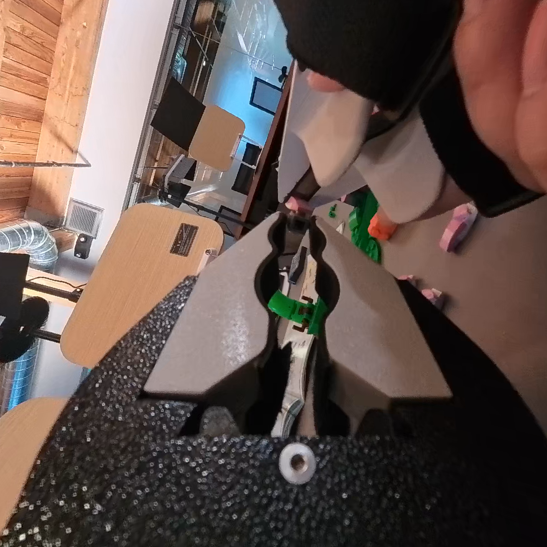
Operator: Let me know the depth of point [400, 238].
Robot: 20.8 centimetres
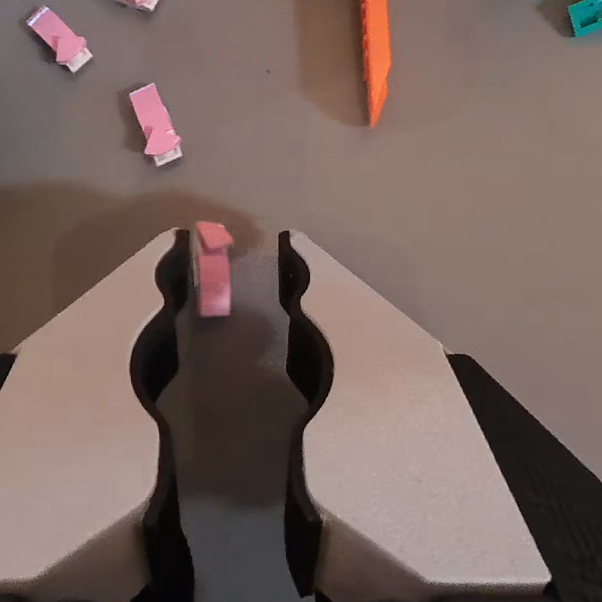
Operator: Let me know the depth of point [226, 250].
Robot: 16.1 centimetres
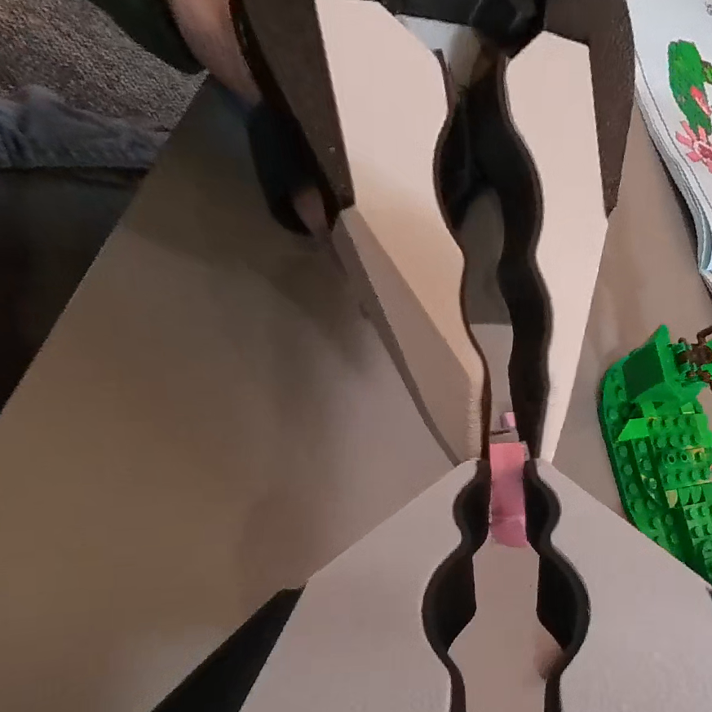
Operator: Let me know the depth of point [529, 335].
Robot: 15.9 centimetres
